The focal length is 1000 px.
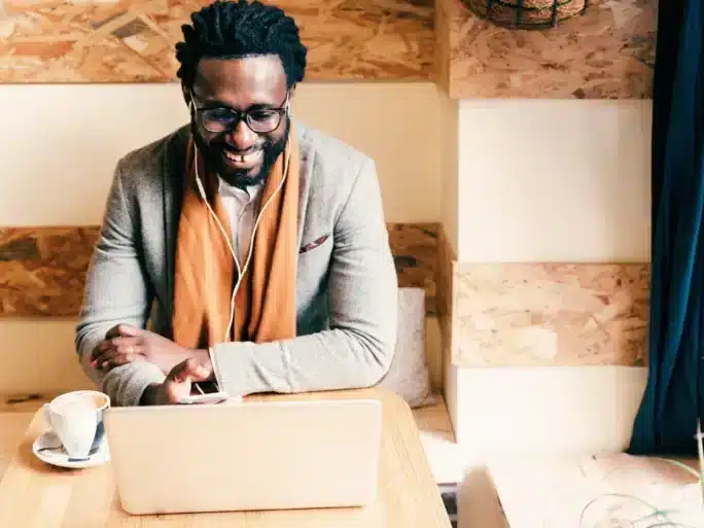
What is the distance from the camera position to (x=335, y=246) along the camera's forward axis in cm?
213

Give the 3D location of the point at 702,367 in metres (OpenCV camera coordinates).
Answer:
(0.77, 0.23, 2.21)

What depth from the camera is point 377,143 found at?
265cm

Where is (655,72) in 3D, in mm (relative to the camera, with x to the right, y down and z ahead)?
(672, -425, 2227)

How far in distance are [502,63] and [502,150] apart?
7.8 inches

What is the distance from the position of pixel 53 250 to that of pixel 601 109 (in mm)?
1454

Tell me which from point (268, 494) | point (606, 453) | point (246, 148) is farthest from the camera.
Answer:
point (606, 453)

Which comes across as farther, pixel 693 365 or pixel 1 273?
pixel 1 273

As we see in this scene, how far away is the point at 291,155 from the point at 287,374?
49 cm

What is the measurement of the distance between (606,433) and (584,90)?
2.70 ft

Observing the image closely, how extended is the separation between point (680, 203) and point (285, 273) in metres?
0.87

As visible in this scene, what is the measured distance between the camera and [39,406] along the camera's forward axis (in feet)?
8.71

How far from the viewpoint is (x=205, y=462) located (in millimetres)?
1368

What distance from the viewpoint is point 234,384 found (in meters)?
1.82

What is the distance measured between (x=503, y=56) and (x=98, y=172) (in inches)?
43.9

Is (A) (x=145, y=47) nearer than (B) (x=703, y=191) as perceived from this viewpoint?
No

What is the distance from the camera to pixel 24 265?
2678 millimetres

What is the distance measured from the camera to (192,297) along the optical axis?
6.76 ft

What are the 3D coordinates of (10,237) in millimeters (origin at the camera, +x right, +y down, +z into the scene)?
(-908, -71, 2660)

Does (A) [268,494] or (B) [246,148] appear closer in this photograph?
(A) [268,494]

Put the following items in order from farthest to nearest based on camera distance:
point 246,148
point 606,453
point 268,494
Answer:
point 606,453 → point 246,148 → point 268,494

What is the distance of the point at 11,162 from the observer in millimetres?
2631

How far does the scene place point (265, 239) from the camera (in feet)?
6.78
